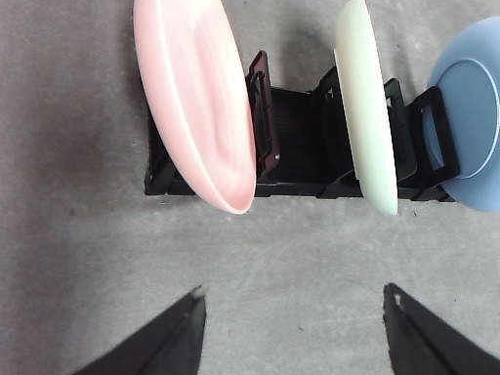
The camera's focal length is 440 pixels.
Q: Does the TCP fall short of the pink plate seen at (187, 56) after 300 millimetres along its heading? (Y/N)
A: N
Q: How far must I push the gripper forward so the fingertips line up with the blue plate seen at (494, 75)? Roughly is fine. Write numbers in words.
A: three hundred twenty-nine millimetres
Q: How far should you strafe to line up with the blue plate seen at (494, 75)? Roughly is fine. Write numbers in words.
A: one hundred eighty-seven millimetres right
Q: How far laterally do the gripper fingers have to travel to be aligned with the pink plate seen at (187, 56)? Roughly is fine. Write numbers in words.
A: eighty-four millimetres left
